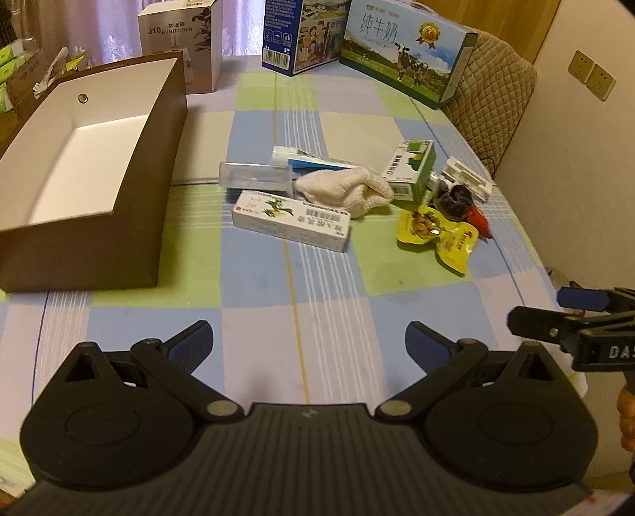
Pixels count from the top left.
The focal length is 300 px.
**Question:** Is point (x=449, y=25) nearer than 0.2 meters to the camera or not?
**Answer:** no

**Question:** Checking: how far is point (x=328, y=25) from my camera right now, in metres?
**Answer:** 0.510 meters or so.

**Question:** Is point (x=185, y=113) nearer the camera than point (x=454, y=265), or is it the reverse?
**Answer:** That would be point (x=454, y=265).

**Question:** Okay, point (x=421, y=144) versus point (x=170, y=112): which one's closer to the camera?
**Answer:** Point (x=170, y=112), by the look of it.

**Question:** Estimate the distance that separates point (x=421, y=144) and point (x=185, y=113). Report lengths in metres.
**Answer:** Roughly 0.375 meters.

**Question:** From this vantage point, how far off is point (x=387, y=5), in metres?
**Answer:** Roughly 0.446 meters.

